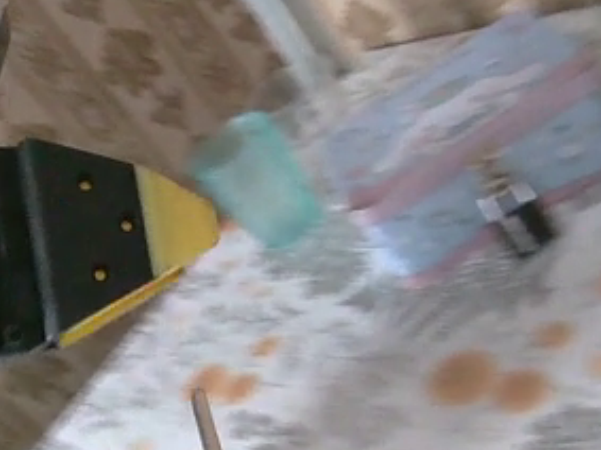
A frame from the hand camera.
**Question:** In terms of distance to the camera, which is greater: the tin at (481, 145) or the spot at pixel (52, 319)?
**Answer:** The tin at (481, 145).

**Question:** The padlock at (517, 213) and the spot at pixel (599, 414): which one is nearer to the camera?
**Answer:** The spot at pixel (599, 414).

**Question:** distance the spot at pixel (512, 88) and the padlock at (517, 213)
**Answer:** 8.0 cm.

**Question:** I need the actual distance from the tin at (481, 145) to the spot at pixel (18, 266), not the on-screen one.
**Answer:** 34.1 cm.

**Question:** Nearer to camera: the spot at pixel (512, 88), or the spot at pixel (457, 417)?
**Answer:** The spot at pixel (457, 417).

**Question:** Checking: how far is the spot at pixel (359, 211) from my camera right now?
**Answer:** 53.1 cm.

